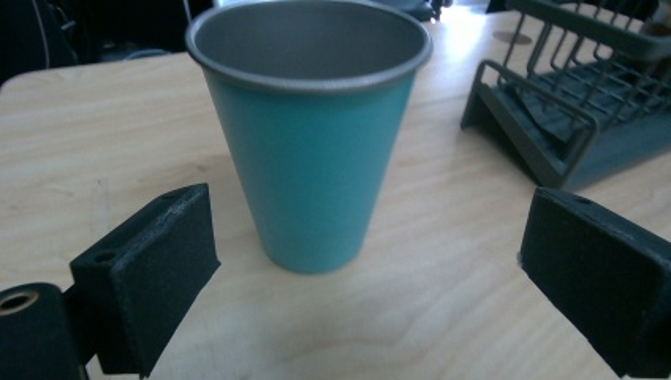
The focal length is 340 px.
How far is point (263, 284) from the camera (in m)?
0.174
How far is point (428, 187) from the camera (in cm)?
23.0
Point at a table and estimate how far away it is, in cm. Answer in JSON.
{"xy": [102, 135], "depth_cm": 25.9}
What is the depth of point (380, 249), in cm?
19.2
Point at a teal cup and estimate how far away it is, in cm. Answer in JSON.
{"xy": [310, 125], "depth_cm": 10.5}
